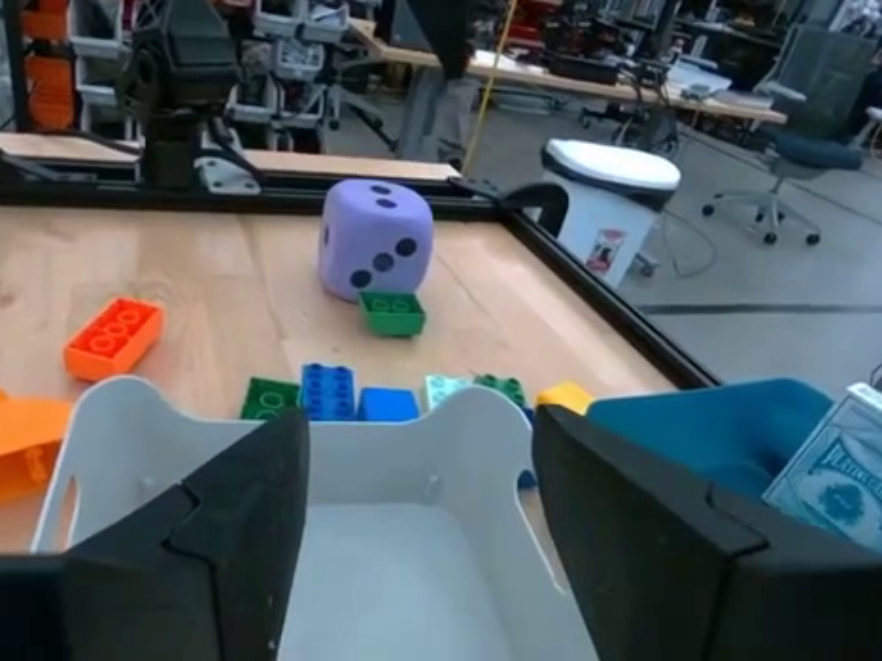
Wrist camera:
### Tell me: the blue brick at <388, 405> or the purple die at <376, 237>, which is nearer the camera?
Should be the blue brick.

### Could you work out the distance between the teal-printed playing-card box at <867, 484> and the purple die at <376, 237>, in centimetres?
Roughly 33.4 cm in a straight line.

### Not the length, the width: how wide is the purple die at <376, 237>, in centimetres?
My estimate is 8.9 cm.

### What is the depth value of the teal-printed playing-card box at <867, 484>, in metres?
Roughly 0.329 m from the viewpoint.

